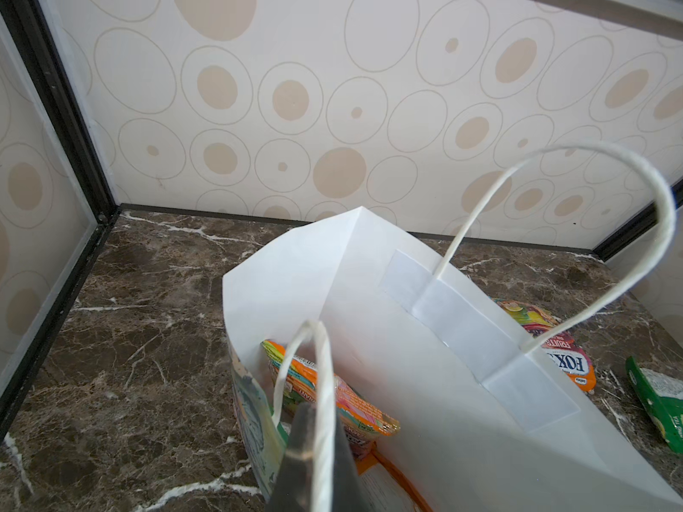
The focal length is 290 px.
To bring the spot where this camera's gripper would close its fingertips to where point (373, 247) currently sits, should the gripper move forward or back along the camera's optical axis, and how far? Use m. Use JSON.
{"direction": "forward", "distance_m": 0.124}

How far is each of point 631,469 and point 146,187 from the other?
0.654 meters

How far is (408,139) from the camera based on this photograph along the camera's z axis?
0.537m

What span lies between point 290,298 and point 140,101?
405 mm

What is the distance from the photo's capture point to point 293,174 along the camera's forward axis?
544mm

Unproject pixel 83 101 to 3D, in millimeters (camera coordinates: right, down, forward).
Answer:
(-387, -217, 394)

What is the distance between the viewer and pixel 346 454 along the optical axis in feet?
0.237

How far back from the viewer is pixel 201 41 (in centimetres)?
37.4

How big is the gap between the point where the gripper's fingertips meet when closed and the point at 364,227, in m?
0.143

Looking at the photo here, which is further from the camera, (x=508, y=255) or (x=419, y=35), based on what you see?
(x=508, y=255)

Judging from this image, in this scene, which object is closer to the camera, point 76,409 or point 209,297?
point 76,409

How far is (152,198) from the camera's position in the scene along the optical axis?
20.53 inches

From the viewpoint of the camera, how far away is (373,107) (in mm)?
483

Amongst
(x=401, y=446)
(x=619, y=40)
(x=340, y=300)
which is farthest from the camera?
(x=619, y=40)

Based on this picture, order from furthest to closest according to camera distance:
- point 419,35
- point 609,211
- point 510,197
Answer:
point 609,211 → point 510,197 → point 419,35

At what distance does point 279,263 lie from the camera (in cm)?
19.3

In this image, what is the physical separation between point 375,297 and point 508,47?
44.8cm

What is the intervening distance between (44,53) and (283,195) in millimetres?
374

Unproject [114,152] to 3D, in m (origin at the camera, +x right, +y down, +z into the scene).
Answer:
(-0.388, -0.166, 0.453)

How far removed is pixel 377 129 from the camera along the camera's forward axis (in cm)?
51.4

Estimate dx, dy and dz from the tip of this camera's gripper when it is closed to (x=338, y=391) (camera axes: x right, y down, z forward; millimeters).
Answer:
(6, 58, 154)

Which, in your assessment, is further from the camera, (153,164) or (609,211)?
(609,211)

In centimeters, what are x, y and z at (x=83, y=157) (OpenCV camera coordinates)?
(-41.1, -14.6, 41.7)

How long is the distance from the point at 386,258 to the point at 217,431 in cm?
28.3

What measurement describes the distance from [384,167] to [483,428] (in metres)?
0.456

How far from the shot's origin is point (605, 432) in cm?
15.6

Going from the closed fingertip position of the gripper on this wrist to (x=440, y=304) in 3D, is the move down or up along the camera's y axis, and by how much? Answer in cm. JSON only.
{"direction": "up", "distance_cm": 2.0}
